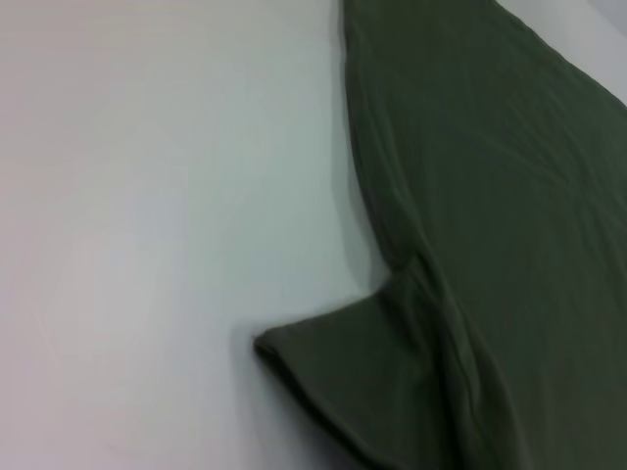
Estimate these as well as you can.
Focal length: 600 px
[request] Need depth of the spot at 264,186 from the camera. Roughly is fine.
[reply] 25 cm
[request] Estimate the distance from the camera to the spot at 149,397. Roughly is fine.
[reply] 17 cm
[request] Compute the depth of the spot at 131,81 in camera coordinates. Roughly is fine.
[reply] 23 cm
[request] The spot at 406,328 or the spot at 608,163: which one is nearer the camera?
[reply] The spot at 406,328
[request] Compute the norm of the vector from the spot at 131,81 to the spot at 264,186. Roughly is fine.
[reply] 7 cm
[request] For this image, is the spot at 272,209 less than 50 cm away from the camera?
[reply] Yes
